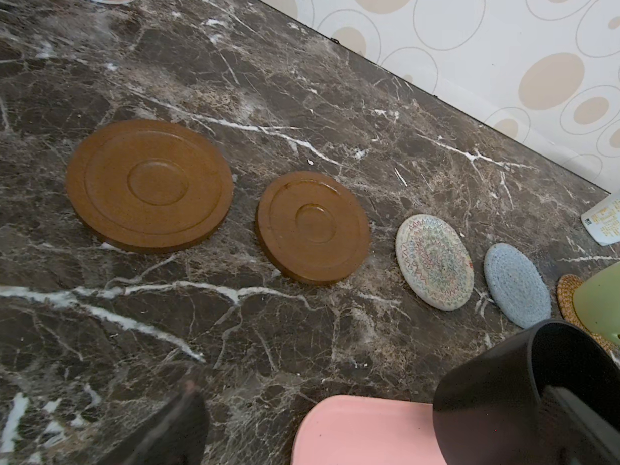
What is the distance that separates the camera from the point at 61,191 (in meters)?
0.272

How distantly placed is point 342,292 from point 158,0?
349mm

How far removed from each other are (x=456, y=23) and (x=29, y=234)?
0.536 metres

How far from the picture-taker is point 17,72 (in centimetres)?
30.0

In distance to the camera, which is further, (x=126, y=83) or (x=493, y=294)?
(x=493, y=294)

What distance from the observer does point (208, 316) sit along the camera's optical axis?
0.265 meters

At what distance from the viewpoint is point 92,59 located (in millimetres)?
327

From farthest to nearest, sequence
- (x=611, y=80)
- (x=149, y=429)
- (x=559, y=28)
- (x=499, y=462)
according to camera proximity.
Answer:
1. (x=611, y=80)
2. (x=559, y=28)
3. (x=499, y=462)
4. (x=149, y=429)

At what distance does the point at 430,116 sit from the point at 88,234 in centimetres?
43.3

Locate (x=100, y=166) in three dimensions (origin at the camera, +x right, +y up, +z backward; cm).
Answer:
(-14.8, 4.6, -27.9)

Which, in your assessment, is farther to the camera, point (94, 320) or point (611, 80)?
point (611, 80)

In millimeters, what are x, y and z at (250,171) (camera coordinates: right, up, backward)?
(-52, 54, -331)

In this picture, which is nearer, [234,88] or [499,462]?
[499,462]

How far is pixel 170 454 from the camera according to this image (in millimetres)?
87

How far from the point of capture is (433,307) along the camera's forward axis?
33.4 centimetres

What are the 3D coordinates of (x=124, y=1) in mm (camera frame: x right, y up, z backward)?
(-177, 215, -366)

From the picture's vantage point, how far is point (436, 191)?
0.415 meters

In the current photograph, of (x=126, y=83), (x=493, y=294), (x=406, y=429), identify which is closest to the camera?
(x=406, y=429)

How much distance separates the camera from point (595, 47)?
0.445 metres

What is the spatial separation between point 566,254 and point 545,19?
1.099ft

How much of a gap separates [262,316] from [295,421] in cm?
7.5

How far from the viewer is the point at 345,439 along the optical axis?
254 mm

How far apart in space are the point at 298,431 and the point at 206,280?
0.121m
